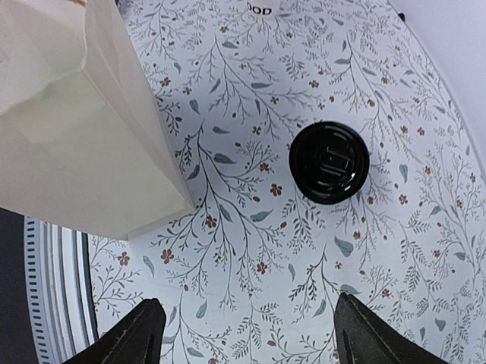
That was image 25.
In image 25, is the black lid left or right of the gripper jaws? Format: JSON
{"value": "right"}
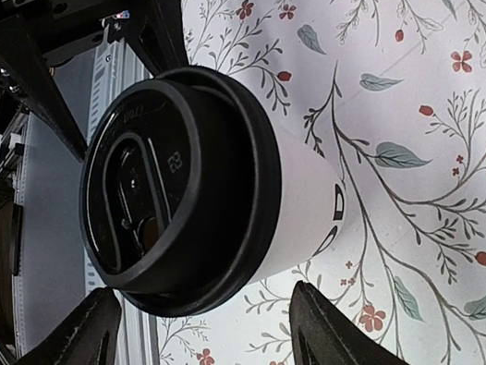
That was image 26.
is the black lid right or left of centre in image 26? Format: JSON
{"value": "left"}
